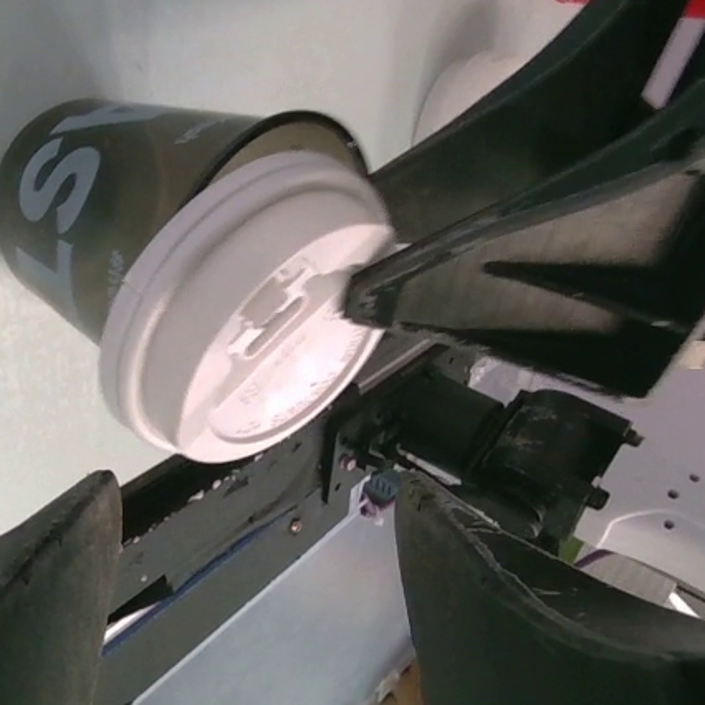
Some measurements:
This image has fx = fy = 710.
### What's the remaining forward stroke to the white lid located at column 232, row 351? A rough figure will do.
Close to 1in.

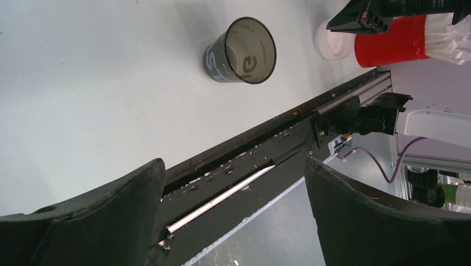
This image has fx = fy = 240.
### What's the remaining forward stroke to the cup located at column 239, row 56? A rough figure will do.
Close to 11in.

